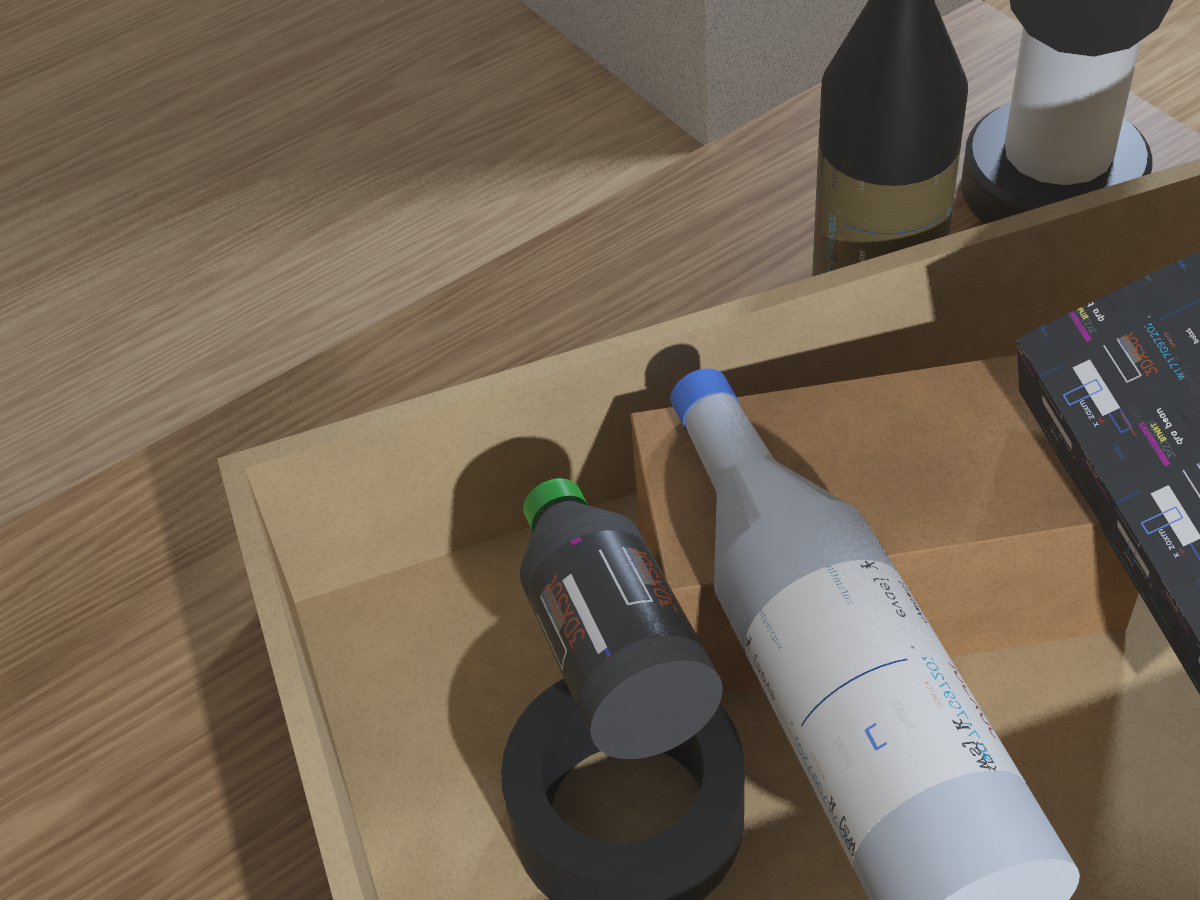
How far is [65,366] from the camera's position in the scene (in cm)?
213.0

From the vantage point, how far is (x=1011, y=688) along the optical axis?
2.685ft

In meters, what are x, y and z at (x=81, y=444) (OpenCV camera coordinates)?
(-0.656, -0.007, 2.040)

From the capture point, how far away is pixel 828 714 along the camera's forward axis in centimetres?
64.7

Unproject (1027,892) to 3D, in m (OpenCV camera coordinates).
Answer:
(0.162, 0.167, 0.610)

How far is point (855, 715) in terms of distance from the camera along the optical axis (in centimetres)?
63.9

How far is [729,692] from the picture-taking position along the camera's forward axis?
82.8cm

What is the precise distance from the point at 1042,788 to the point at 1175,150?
49.6cm

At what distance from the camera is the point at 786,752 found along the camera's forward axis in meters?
0.804

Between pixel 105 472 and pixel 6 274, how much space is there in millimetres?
1428

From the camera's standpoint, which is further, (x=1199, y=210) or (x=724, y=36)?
(x=724, y=36)

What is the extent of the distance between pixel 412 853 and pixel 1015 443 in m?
0.356

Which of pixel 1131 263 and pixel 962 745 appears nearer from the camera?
pixel 962 745

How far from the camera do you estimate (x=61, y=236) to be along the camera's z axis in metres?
2.297

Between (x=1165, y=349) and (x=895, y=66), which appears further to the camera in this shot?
(x=895, y=66)

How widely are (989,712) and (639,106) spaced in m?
1.718

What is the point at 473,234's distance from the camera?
224.2 centimetres
